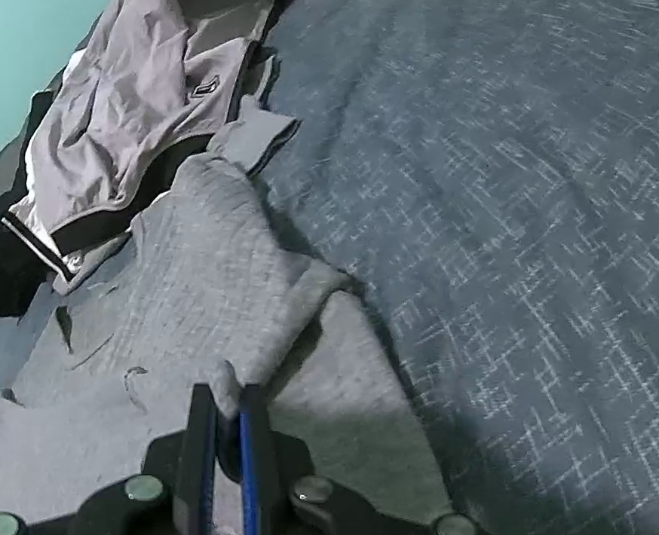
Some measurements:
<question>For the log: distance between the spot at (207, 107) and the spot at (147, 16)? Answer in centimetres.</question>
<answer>20.3 centimetres</answer>
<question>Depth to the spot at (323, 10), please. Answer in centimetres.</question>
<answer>50.6 centimetres</answer>
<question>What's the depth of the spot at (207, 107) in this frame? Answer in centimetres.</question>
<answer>46.6 centimetres</answer>
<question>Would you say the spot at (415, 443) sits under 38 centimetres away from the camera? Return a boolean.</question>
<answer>true</answer>
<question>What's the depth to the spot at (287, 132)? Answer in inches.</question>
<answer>15.2 inches</answer>
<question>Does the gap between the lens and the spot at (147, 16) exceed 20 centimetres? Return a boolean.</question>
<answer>true</answer>
